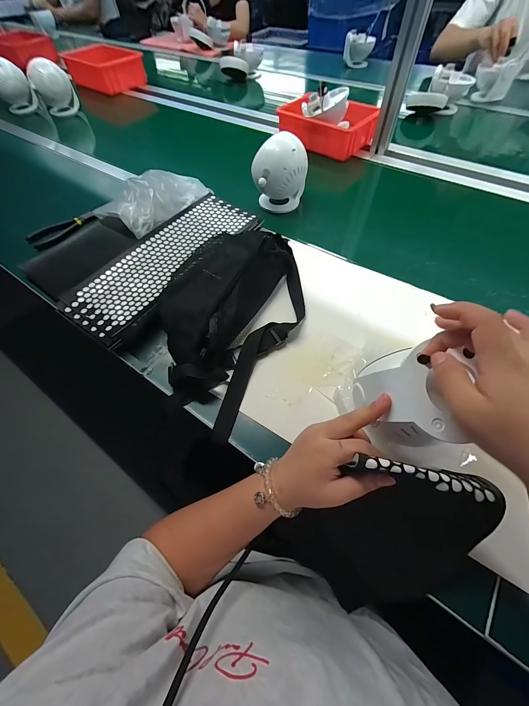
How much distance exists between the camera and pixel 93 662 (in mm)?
179

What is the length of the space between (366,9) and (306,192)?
1.83 metres

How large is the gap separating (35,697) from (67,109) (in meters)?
1.36

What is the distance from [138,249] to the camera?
48.2 centimetres

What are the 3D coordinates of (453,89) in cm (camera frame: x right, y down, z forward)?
(56.3, -78.5, 80.4)

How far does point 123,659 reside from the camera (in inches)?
7.25

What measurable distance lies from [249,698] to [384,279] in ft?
1.80

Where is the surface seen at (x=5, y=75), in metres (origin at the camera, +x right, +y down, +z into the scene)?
(-0.790, -0.848, 0.823)

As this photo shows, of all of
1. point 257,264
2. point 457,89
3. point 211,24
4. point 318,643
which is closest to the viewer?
point 318,643

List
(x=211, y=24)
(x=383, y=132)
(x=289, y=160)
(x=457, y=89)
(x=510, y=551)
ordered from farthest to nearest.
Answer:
(x=211, y=24), (x=457, y=89), (x=383, y=132), (x=289, y=160), (x=510, y=551)

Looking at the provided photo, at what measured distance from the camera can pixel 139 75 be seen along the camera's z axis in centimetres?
102.1

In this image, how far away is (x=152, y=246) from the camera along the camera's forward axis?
493 millimetres

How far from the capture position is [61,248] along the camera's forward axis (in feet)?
1.62

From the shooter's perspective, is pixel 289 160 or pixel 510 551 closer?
pixel 510 551

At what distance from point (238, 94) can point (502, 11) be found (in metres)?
0.98

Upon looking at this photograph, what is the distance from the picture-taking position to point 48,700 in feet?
0.52

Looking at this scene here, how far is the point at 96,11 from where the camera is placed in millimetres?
1656

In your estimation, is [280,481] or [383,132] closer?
[280,481]

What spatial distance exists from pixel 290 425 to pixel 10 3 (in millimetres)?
2748

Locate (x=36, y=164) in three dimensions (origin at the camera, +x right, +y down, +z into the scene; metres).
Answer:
(-0.797, -0.657, 0.942)

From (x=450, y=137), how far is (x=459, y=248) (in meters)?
0.42

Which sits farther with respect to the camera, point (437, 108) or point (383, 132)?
point (437, 108)

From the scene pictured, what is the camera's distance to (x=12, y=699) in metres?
0.16
